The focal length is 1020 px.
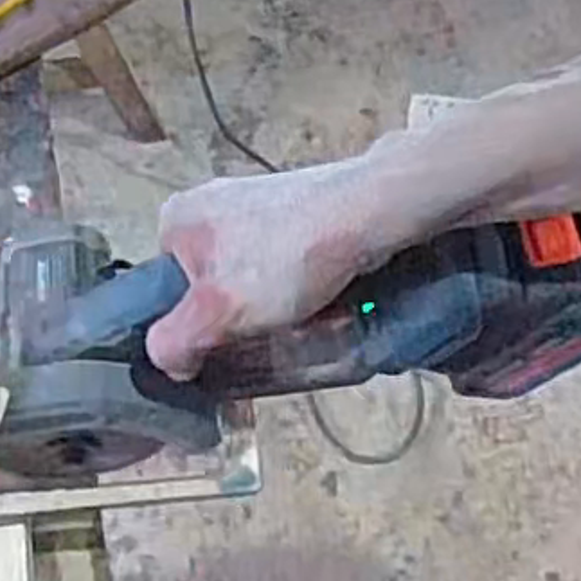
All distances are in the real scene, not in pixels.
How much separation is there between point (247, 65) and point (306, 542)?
2.540 ft

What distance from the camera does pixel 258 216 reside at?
0.45 meters

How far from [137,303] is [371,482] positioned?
3.101ft

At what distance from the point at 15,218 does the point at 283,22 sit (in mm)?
1062

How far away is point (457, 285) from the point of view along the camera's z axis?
19.45 inches

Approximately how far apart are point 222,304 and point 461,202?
0.11 metres

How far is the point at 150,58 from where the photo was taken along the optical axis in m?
1.71

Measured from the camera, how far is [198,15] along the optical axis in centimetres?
168.9

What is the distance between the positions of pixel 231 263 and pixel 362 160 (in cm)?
7.3

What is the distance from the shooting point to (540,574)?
4.532 feet

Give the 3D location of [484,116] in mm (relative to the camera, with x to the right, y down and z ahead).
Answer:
(78, -71, 417)

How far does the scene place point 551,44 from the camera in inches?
68.68

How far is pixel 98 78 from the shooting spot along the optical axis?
152.7 cm

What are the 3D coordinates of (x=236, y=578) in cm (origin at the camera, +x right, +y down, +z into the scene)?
(-7.0, 35.6, 131.5)

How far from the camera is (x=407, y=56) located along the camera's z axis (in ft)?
5.64

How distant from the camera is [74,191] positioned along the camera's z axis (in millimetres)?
1542

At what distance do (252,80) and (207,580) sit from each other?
792mm

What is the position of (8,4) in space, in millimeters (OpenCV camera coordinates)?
(-242, -245, 842)
